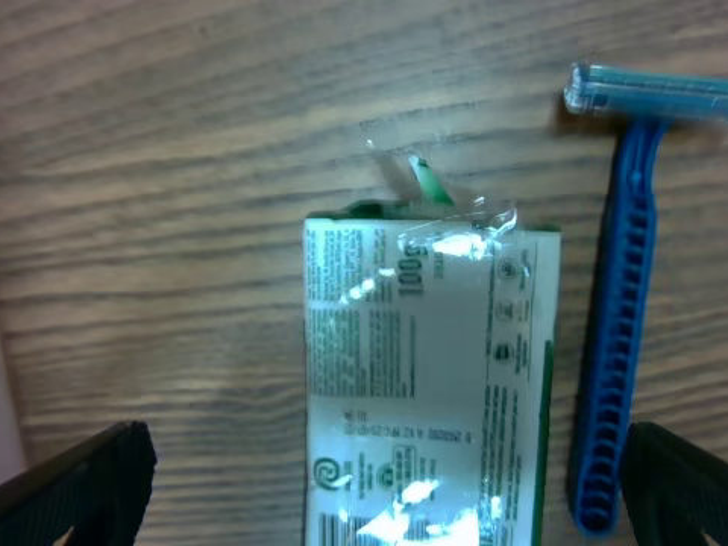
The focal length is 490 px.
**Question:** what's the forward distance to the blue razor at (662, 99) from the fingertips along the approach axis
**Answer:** It's 1.8 in.

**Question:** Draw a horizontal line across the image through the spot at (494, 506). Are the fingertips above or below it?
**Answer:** The fingertips appear above the spot at (494, 506) in the image.

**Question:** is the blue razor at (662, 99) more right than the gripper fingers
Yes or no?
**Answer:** Yes.

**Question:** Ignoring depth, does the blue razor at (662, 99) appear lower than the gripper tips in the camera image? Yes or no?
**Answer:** No.

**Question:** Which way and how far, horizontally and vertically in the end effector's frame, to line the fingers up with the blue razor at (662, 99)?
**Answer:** The gripper should go 2.5 in right and 2.4 in up.

